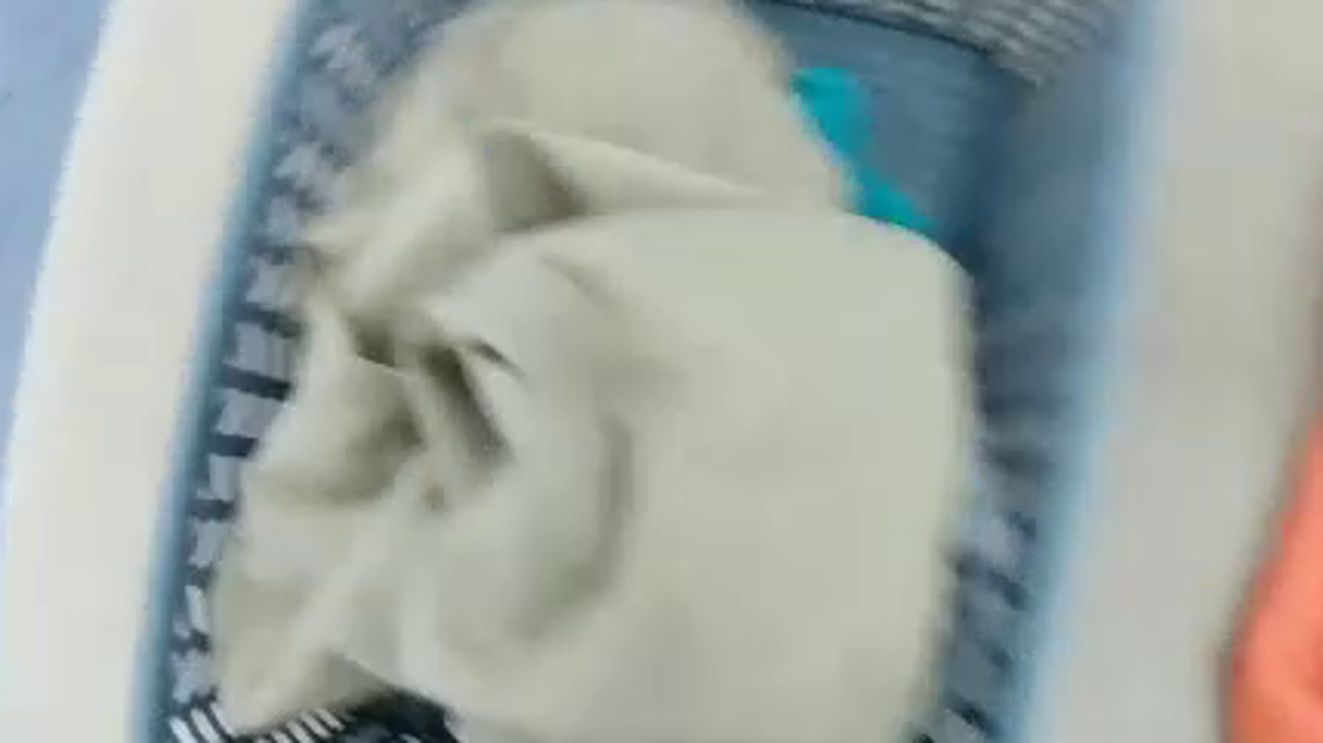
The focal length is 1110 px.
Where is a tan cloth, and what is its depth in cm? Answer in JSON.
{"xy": [605, 482], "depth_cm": 22.8}
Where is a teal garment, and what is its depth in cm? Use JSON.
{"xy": [834, 97], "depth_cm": 35.1}
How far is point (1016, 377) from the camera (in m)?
0.310
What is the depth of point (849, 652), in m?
0.245
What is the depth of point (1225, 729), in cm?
39.4
